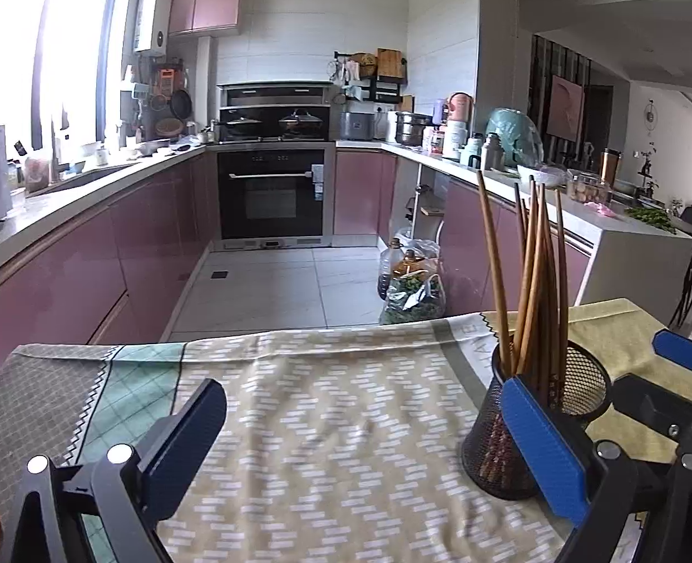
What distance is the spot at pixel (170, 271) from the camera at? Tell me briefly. Somewhere near 1.55 meters.
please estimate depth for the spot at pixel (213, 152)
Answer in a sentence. The spot at pixel (213, 152) sits about 2.11 meters away.
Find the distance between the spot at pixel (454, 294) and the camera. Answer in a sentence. It's about 1.40 meters away.
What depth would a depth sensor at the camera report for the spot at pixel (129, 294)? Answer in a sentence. I'd estimate 1.06 meters.
